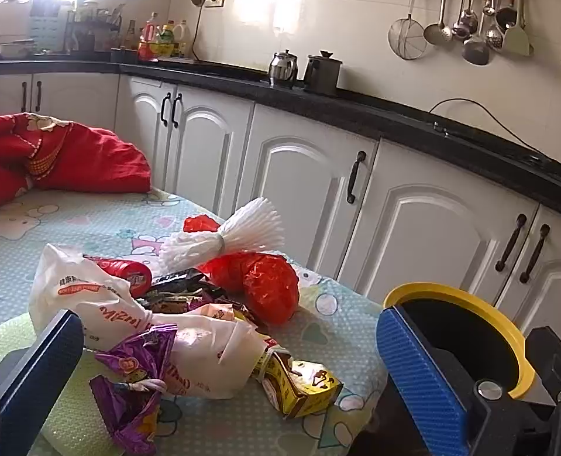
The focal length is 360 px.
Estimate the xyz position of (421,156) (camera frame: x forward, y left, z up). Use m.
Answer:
(0.746, -0.316, 0.153)

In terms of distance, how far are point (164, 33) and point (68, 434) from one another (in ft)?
6.62

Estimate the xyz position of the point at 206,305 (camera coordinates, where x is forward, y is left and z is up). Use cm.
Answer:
(23.4, 4.9, -5.2)

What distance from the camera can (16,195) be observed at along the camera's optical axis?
42.0cm

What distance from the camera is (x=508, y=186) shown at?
63.2 centimetres

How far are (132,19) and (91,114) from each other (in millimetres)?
839

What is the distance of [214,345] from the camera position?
0.21m

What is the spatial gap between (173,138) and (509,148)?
3.999 feet

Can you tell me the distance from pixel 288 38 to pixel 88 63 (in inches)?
36.27

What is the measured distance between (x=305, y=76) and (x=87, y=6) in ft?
4.41

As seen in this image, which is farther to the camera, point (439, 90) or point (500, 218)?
point (439, 90)

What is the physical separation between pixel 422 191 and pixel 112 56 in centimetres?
161.6

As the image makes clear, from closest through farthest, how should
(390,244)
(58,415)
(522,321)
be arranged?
(58,415), (522,321), (390,244)

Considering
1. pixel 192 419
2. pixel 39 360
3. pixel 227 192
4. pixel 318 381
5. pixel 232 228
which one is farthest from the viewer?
pixel 227 192

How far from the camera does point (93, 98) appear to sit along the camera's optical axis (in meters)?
1.37

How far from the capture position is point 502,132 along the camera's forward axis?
1.07 metres

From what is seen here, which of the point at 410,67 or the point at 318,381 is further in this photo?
the point at 410,67

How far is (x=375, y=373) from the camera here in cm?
31.2

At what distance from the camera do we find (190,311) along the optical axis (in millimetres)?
230

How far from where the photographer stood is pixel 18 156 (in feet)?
1.32

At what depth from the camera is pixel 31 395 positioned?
0.07 metres

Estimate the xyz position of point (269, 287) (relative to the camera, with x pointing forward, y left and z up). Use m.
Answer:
(0.319, 0.009, -0.053)

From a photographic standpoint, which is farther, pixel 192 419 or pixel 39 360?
pixel 192 419
